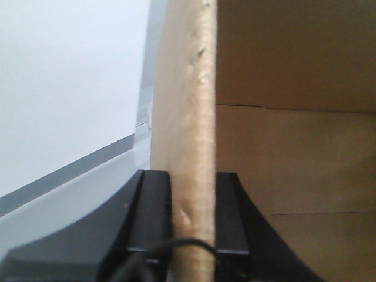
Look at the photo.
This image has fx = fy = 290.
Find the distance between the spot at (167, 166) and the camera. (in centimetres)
11.3 centimetres

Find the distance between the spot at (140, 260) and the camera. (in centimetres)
7.1 centimetres

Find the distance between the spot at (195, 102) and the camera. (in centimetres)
8.7 centimetres

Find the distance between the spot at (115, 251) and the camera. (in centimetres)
6.4 centimetres

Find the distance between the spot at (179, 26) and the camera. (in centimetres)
11.9 centimetres

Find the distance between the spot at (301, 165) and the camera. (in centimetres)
36.3 centimetres

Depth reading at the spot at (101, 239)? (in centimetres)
6.6 centimetres

